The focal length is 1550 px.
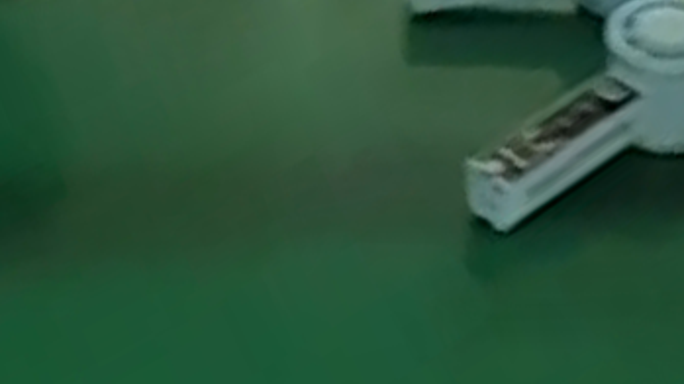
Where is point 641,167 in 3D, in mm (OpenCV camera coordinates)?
(154, -12, 786)

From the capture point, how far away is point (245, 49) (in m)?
1.067

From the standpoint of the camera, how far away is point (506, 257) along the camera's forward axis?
73.5 cm

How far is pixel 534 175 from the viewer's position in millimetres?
703

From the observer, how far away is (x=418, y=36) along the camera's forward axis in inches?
35.03

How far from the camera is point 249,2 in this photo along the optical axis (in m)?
1.037

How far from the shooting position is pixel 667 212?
2.598 feet

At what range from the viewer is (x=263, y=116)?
1066 mm

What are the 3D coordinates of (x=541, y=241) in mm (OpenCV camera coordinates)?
(96, 24, 744)

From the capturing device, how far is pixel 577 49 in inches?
34.91

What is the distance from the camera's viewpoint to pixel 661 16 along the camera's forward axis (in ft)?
2.453

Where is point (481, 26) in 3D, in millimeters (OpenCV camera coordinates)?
(80, -95, 886)
